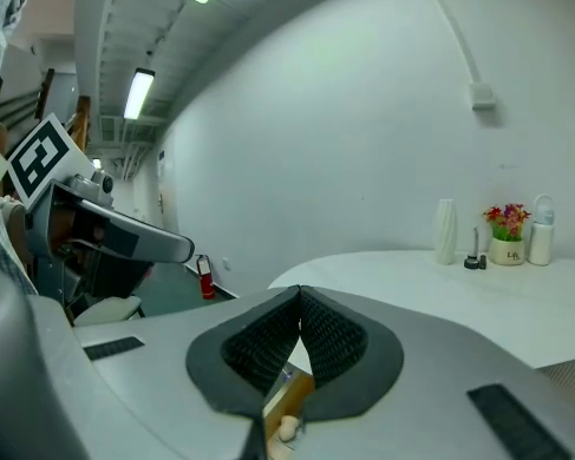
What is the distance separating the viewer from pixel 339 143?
719 mm

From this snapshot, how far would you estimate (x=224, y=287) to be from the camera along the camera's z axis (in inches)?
67.40

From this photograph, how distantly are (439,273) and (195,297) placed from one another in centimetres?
205.3

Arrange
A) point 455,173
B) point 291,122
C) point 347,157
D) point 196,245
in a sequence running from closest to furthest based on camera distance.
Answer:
1. point 455,173
2. point 347,157
3. point 291,122
4. point 196,245

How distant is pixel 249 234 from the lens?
1267 mm

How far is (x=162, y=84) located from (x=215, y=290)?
2.66 metres

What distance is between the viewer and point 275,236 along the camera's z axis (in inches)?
43.38

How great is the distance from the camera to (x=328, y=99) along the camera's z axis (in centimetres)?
69.4

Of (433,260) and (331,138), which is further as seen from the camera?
(331,138)

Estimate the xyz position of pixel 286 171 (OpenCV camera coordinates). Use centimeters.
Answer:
(-0.9, -32.0, 94.6)

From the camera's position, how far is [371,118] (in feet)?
1.98

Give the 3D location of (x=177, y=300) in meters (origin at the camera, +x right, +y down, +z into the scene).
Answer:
(-1.150, 0.762, 1.729)

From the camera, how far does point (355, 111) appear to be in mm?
633

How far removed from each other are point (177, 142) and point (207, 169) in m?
1.01

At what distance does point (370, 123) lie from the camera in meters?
0.61

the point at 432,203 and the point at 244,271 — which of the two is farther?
the point at 244,271

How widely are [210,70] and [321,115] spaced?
1541 millimetres
